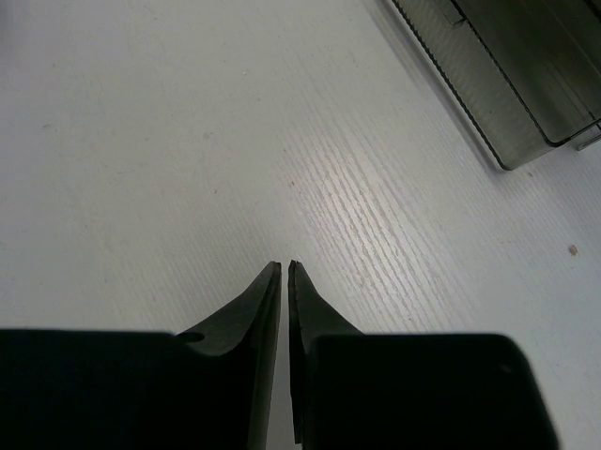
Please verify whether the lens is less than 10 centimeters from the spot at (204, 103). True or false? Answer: false
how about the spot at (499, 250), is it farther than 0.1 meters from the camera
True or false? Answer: true
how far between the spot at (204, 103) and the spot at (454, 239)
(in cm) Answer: 19.8 centimeters
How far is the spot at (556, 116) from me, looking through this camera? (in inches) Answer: 9.4 inches
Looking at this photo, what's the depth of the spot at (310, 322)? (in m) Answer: 0.087 meters
